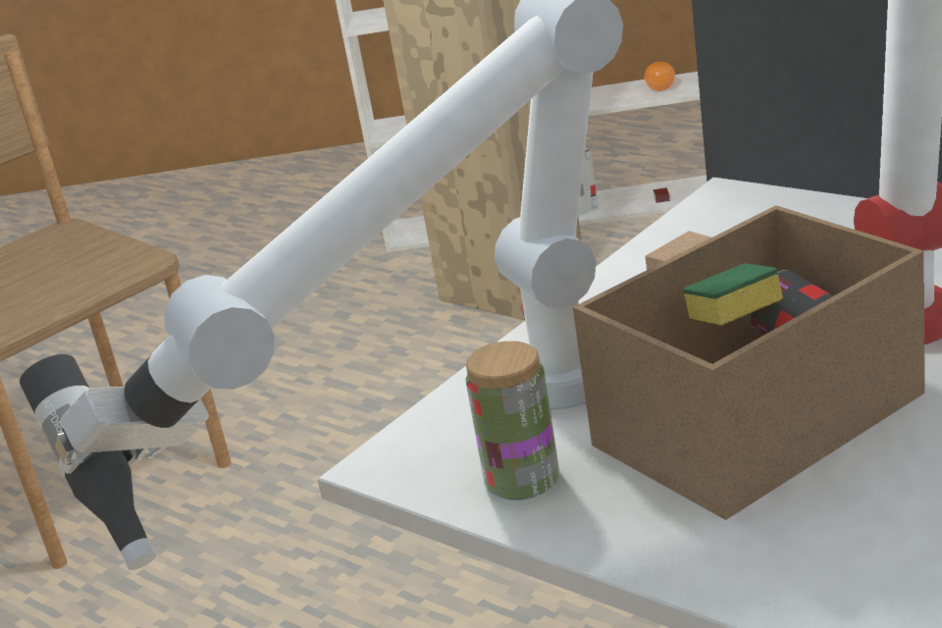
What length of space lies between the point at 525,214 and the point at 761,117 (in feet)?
2.031

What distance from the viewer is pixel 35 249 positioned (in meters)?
2.723

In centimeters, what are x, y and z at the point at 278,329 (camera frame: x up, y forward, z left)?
(-3.6, 328.4, 45.6)

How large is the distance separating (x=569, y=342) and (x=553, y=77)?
0.307 metres

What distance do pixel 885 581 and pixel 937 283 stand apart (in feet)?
1.878

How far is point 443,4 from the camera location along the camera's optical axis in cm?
284.8

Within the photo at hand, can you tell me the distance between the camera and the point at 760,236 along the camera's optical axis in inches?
61.05

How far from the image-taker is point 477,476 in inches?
58.31

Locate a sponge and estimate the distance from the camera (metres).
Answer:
(733, 293), 1.430 metres

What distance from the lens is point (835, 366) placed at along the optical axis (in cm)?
137.9

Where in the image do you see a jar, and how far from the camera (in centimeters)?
(512, 420), 137.9 centimeters

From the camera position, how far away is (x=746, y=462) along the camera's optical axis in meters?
1.340

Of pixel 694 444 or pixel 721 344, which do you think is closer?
pixel 694 444

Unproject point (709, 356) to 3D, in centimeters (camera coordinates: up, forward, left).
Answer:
(-4.8, 155.9, -26.8)

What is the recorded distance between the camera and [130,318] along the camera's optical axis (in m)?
3.465

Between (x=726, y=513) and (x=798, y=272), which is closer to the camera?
(x=726, y=513)

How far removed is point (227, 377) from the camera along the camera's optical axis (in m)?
1.272

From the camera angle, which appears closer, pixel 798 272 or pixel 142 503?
pixel 798 272

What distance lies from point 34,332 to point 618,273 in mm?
1101
